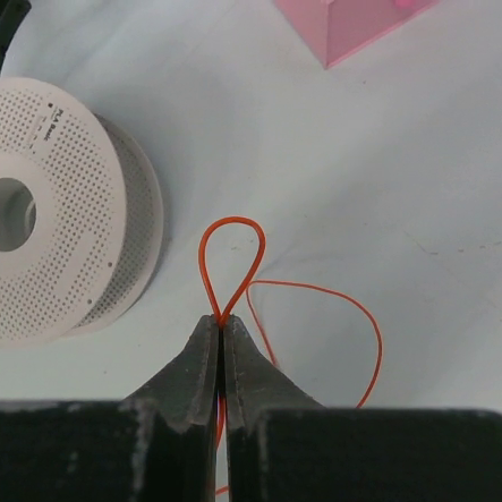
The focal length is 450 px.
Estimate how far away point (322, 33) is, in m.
0.36
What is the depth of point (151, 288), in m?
0.38
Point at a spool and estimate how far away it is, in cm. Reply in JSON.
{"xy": [33, 232], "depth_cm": 33.6}
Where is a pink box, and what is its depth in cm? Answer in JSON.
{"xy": [335, 27], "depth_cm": 35.2}
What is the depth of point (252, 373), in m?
0.09
